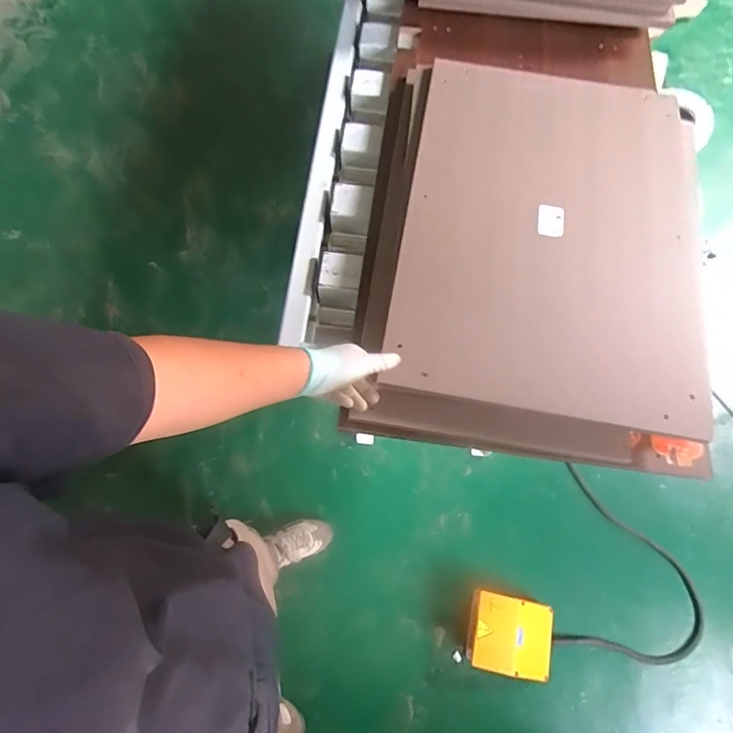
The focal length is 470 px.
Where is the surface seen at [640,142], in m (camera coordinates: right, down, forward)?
(0.502, -0.410, 0.854)

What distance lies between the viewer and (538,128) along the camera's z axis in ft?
2.813

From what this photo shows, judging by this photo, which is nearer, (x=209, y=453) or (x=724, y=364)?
(x=209, y=453)

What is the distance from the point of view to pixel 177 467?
1.480m

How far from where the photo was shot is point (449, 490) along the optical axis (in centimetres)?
143.9

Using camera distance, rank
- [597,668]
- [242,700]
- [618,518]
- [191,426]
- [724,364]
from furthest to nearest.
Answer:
[724,364], [618,518], [597,668], [191,426], [242,700]

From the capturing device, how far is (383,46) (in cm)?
110.9

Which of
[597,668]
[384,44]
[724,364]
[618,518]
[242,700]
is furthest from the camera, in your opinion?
[724,364]

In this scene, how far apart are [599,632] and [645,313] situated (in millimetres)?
1029

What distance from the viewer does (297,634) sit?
133.1 centimetres

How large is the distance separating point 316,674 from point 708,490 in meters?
1.337

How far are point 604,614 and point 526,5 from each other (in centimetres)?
160.4

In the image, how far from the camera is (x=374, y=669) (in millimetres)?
1292

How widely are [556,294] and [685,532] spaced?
113.6 centimetres

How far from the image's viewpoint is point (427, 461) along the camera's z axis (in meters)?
1.458

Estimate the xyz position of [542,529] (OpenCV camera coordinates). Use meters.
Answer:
(0.536, 0.497, 1.418)

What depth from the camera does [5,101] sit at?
6.225ft

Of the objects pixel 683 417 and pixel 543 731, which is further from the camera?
pixel 543 731

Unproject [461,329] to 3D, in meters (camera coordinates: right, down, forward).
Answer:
(0.146, -0.057, 0.712)

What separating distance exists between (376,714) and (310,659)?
22.1 centimetres

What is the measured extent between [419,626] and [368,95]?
137.7cm

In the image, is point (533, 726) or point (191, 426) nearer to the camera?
point (191, 426)

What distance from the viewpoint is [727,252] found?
1.719m
